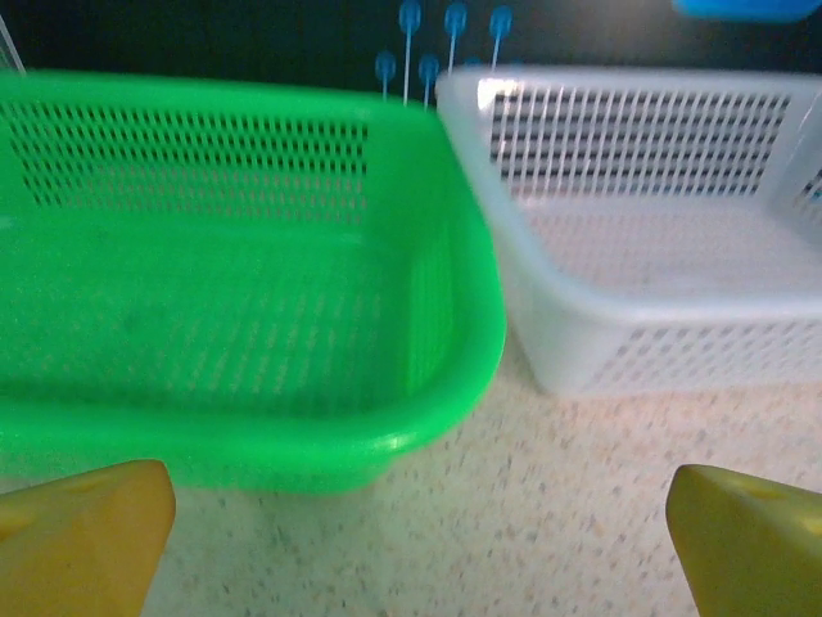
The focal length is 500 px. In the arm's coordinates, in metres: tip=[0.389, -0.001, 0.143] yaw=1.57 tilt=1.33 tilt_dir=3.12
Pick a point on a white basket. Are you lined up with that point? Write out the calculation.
White basket: pixel (651, 198)
Spot straight below the gripper: below the picture
Offset right in the picture ~ 0.208 m
Offset up in the picture ~ 0.338 m
Picture right, in the arm's axes = (cos(yaw), sin(yaw)) = (cos(1.57), sin(1.57)) = (0.001, 1.000)
Picture up, in the arm's axes = (-sin(yaw), cos(yaw)) = (-1.000, 0.001)
Move = offset right * picture right + offset up * picture up = 0.208 * (0.001, 1.000) + 0.338 * (-1.000, 0.001) = (-0.338, 0.208) m
New position = tip + move = (0.389, -0.001) + (-0.338, 0.208) = (0.051, 0.207) m
Length of the move = sqrt((-0.338)**2 + 0.208**2) = 0.397 m
Lined up (within 0.02 m)? 0.397 >= 0.02, so no
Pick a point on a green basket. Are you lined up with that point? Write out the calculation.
Green basket: pixel (252, 296)
Spot straight below the gripper: below the picture
Offset right in the picture ~ -0.097 m
Offset up in the picture ~ 0.197 m
Picture right, in the arm's axes = (cos(yaw), sin(yaw)) = (cos(1.57), sin(1.57)) = (0.001, 1.000)
Picture up, in the arm's axes = (-sin(yaw), cos(yaw)) = (-1.000, 0.001)
Move = offset right * picture right + offset up * picture up = -0.097 * (0.001, 1.000) + 0.197 * (-1.000, 0.001) = (-0.197, -0.097) m
New position = tip + move = (0.389, -0.001) + (-0.197, -0.097) = (0.192, -0.098) m
Length of the move = sqrt((-0.197)**2 + (-0.097)**2) = 0.220 m
Lined up (within 0.02 m)? 0.220 >= 0.02, so no
